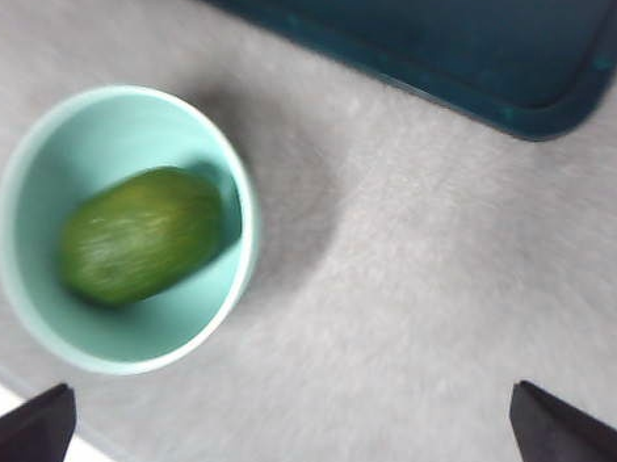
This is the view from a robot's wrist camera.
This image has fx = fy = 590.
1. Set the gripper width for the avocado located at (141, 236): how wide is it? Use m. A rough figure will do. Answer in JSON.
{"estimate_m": 0.05}
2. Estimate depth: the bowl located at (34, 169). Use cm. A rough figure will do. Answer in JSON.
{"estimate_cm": 27}
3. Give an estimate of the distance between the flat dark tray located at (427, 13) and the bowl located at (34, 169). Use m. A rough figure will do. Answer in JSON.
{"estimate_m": 0.19}
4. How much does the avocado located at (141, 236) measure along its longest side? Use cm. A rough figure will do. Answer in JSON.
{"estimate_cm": 8}
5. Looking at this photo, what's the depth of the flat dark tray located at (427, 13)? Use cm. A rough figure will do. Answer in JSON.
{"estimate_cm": 27}
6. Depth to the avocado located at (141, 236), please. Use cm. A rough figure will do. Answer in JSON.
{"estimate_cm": 26}
